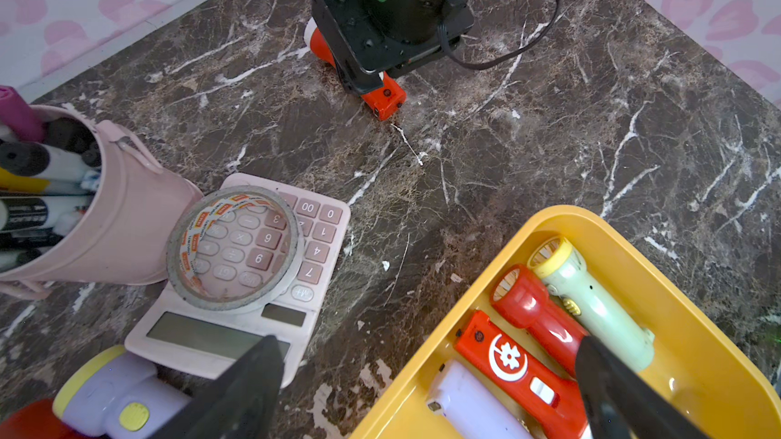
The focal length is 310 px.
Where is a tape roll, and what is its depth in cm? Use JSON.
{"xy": [232, 198], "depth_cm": 25.3}
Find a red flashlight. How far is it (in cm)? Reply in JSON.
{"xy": [548, 395], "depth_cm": 23.5}
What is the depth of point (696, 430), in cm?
6.1
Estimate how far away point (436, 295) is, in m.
0.286
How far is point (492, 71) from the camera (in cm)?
37.2
